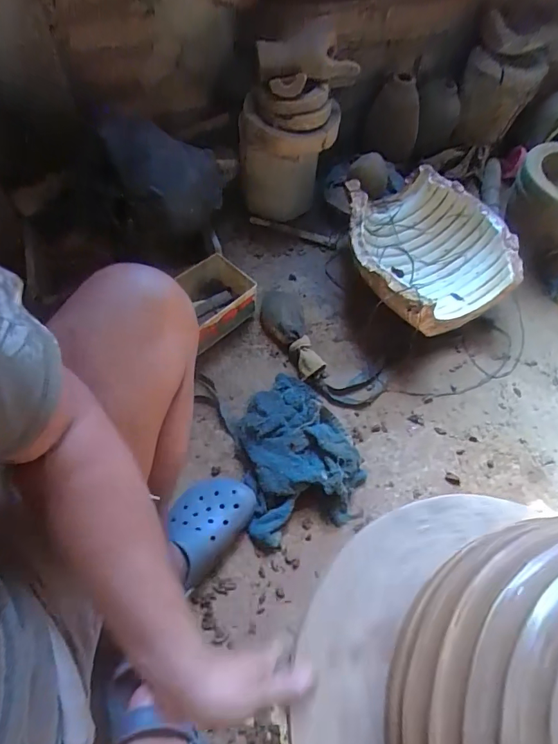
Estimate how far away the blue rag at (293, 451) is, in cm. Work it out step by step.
Edge pixels: (278, 374), (278, 548)
Physical size ≈ 30.9 cm
Apparent size = 548 − 374 = 174 px
Focal length ≈ 440 px
Depth = focal length × physical size ÷ apparent size = 440 × 30.9 ÷ 174 = 78.1 cm
